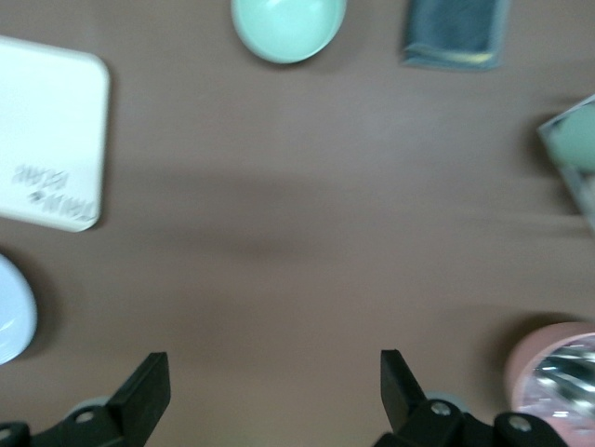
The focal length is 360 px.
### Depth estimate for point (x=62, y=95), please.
~538 mm

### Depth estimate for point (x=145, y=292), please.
~596 mm

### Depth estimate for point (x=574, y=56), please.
~472 mm

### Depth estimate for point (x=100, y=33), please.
~518 mm

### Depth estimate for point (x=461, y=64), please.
~481 mm

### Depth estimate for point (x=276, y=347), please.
~596 mm

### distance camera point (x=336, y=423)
~616 mm

